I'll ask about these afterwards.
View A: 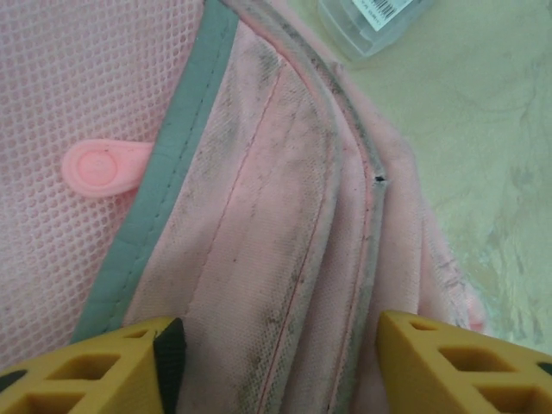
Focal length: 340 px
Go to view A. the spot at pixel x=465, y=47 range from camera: 230 millimetres
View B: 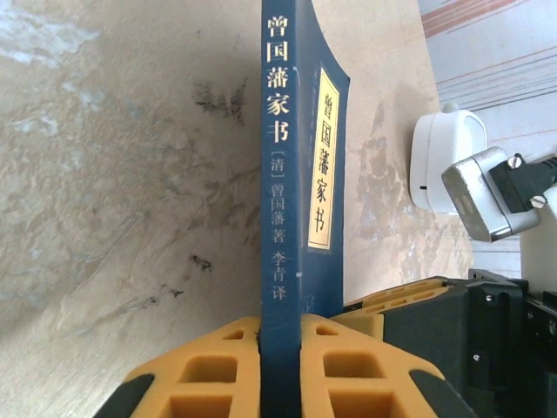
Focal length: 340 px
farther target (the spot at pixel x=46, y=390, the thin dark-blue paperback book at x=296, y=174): the spot at pixel x=46, y=390
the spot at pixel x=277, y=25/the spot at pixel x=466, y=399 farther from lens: the spot at pixel x=466, y=399
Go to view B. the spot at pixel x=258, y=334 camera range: 79 millimetres
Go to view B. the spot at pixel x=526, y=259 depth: 152 millimetres
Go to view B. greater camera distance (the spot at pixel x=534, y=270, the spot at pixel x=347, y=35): the spot at pixel x=347, y=35
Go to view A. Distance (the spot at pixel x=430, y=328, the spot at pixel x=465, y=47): 227 millimetres
